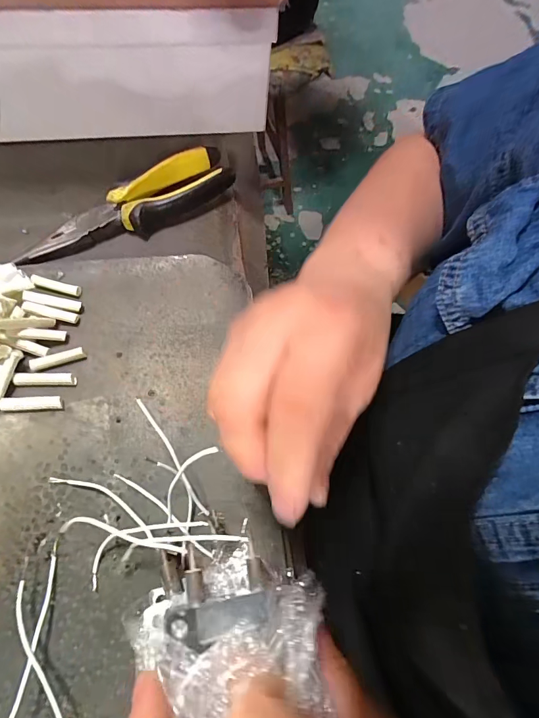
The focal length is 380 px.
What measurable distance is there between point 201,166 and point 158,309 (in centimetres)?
14.0

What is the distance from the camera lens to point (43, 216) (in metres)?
0.314

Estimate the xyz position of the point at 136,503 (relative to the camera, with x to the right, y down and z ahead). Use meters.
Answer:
(-0.082, 0.088, 0.225)

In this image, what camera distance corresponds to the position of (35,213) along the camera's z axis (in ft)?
1.036

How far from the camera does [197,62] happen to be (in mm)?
306

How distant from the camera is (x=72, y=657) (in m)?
0.197

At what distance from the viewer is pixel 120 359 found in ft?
0.872

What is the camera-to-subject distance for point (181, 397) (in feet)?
0.850

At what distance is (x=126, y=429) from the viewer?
244mm

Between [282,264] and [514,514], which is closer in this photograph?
[514,514]

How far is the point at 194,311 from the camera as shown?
286 millimetres

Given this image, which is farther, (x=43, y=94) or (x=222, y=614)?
(x=43, y=94)

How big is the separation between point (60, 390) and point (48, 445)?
0.037m

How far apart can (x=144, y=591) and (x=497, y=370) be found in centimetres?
21.7

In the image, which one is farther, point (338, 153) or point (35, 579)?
point (338, 153)

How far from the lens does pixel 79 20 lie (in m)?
0.257

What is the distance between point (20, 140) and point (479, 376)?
0.420m

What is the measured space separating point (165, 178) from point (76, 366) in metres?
0.177

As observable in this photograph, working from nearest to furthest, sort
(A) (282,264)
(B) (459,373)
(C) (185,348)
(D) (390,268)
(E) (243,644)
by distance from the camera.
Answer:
(E) (243,644), (B) (459,373), (D) (390,268), (C) (185,348), (A) (282,264)

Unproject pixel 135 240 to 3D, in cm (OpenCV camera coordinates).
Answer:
(-11.1, -9.8, 31.0)

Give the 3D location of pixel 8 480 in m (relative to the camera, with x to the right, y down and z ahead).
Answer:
(-0.160, 0.075, 0.225)

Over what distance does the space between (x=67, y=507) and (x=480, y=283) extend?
0.843 feet

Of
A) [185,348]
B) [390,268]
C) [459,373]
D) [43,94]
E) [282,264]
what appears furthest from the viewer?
[282,264]
